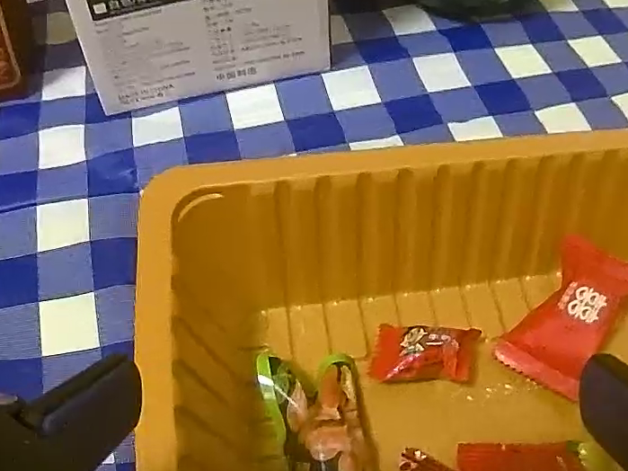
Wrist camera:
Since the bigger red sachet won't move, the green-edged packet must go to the right in the image to meet it.
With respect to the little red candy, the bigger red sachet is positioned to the right in the frame.
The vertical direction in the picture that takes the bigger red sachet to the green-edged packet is down.
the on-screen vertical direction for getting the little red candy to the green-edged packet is down
